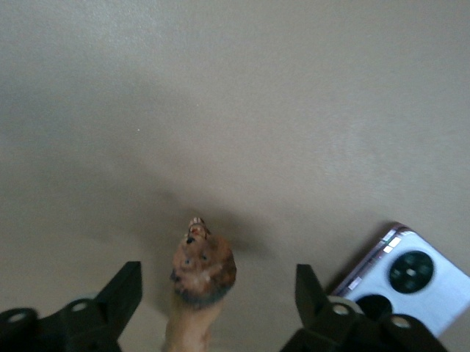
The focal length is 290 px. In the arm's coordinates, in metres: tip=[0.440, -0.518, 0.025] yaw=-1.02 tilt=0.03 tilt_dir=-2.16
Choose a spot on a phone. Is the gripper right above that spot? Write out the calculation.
Phone: pixel (404, 276)
Where the gripper would land: (219, 286)
Error right in the picture ≈ 0.125 m
Error up in the picture ≈ -0.011 m (as if seen from straight overhead; perspective puts the point's pixel above the landing spot)
Picture right, in the arm's axes = (cos(yaw), sin(yaw)) = (cos(-1.02), sin(-1.02)) = (0.523, -0.852)
Picture up, in the arm's axes = (-sin(yaw), cos(yaw)) = (0.852, 0.523)
Move = error right × picture right + error up × picture up = 0.125 × (0.523, -0.852) + (-0.011) × (0.852, 0.523) = (0.056, -0.112) m
Target = tip + move = (0.440, -0.518) + (0.056, -0.112) = (0.496, -0.630) m
Distance to move = √(0.056² + (-0.112)²) = 0.125 m
Lined up (within 0.02 m)? 0.125 ≥ 0.02, so no
